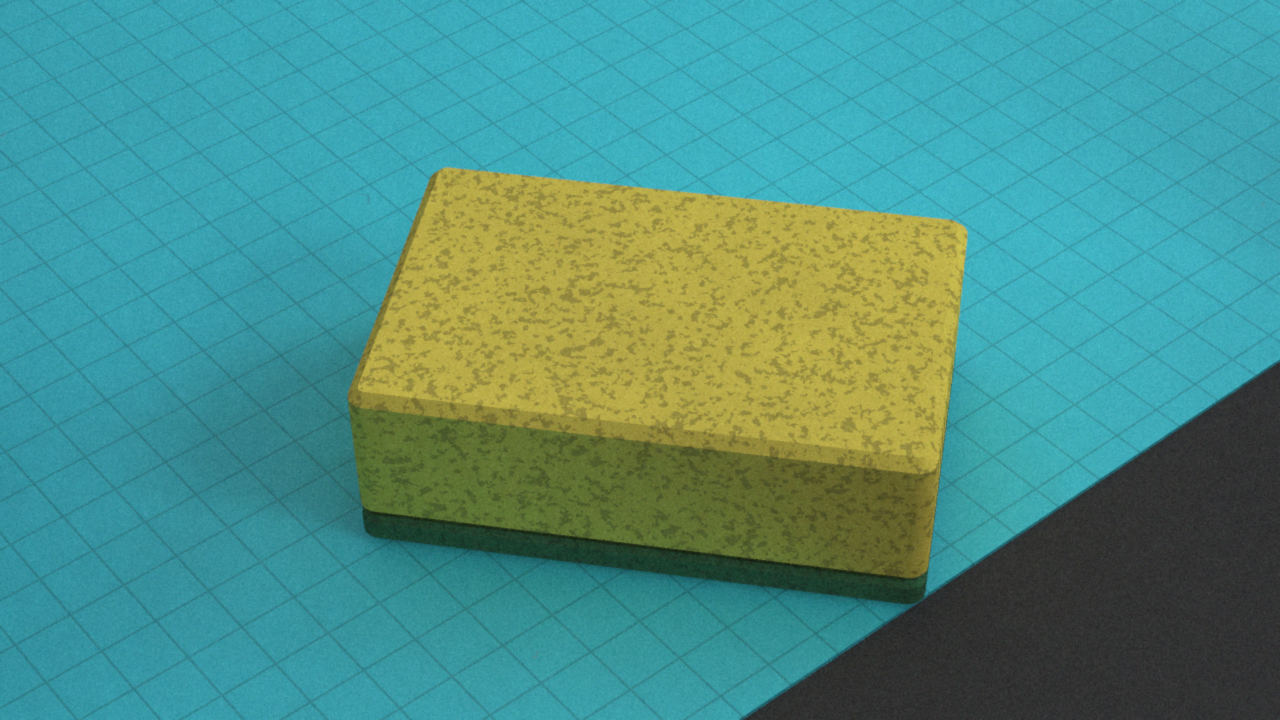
Question: How far does the camera sit from the spot at pixel (969, 311)? (Unit: cm) Leave out the unit.
Answer: 49.7

Question: How far would I have to move to get from the sponge near (663, 383) to the spot at pixel (969, 311) in a straight line? (Unit: cm) Leave out the unit.
Answer: 9.2

Question: How far into the scene is the sponge near (663, 383), counting from the camera? (Unit: cm) Leave out the unit.
Answer: 43.1

Question: Could you estimate how far the spot at pixel (224, 30) is from the camera? (Unit: cm) Leave out the unit.
Answer: 57.1

